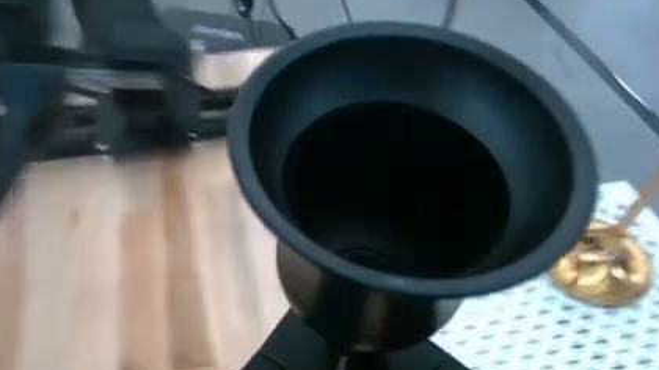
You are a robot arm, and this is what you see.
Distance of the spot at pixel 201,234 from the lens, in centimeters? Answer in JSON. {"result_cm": 52.3}
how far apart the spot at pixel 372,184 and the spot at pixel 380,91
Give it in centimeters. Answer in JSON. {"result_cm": 1.7}
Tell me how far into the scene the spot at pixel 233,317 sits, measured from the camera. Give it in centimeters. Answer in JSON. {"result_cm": 45.8}
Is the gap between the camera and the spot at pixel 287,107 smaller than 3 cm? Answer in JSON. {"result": false}
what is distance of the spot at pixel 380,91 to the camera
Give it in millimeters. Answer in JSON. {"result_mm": 82}
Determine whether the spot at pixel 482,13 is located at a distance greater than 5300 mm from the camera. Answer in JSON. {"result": false}
